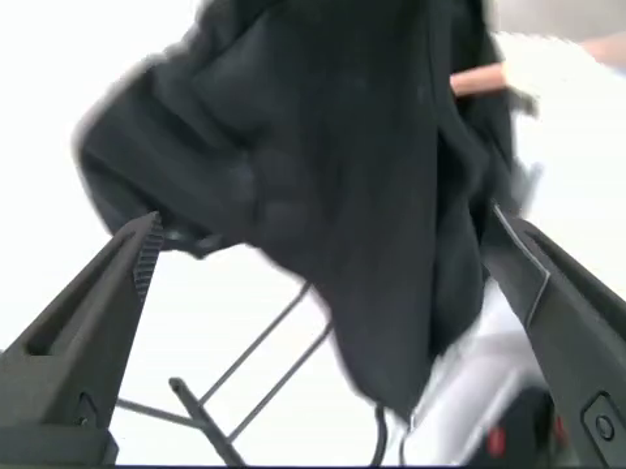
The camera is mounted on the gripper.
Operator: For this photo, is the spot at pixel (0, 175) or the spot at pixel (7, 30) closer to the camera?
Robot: That's the spot at pixel (7, 30).
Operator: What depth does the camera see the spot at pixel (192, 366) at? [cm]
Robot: Depth: 126.2 cm.
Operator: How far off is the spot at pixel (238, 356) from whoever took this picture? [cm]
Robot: 123.9 cm, roughly.
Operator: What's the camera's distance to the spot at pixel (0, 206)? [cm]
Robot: It's about 105.5 cm away.
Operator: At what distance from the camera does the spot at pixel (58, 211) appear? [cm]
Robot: 117.4 cm or so.
